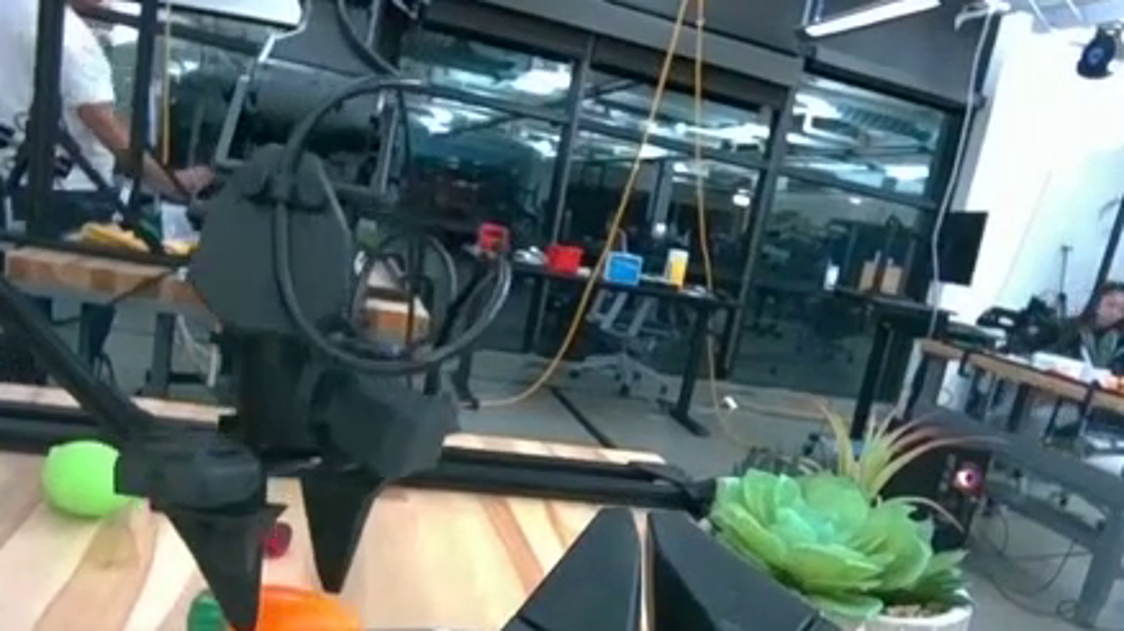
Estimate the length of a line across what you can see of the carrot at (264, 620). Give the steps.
True span: about 9.1 cm
Edges: (188, 620), (357, 620)
Span in pixels = 357 - 188 = 169 px
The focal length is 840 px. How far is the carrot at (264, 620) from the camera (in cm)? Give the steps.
Depth = focal length * true span / span in pixels = 840 * 9.1 / 169 = 45.2 cm
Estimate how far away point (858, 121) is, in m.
4.751
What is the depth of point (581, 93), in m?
4.497
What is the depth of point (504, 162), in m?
4.519
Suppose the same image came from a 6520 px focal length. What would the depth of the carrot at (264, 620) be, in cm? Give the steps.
Depth = focal length * true span / span in pixels = 6520 * 9.1 / 169 = 351.1 cm
